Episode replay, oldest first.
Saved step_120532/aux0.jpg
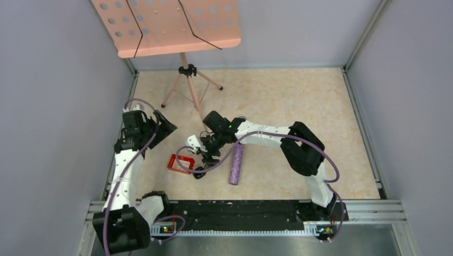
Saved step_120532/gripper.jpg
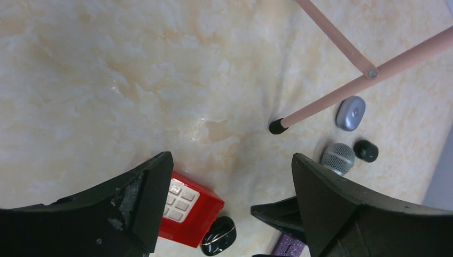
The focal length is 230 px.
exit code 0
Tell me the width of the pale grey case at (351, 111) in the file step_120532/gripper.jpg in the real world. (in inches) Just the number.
1.8
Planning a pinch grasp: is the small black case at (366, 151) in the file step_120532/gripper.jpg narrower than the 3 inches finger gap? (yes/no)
Yes.
